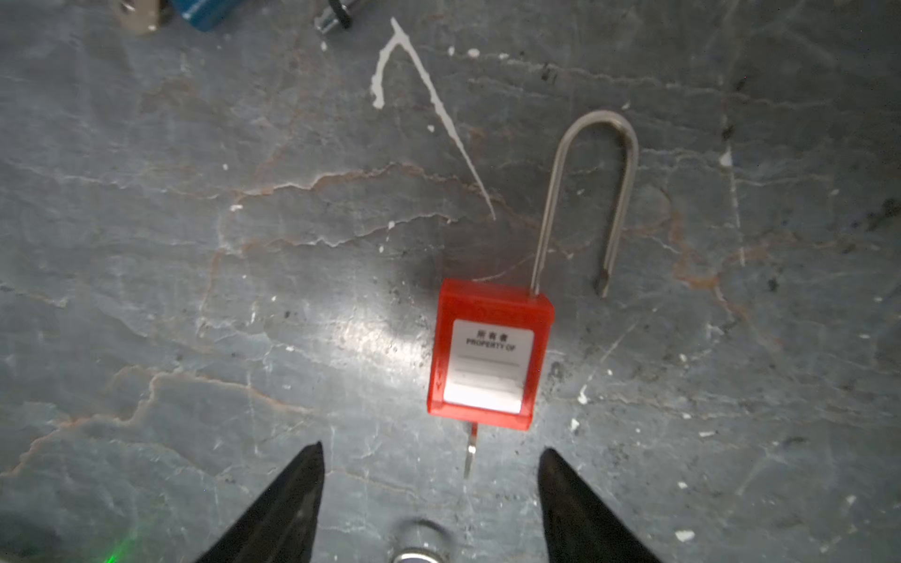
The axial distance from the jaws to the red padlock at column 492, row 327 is 2.8 cm.
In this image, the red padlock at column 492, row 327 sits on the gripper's right.
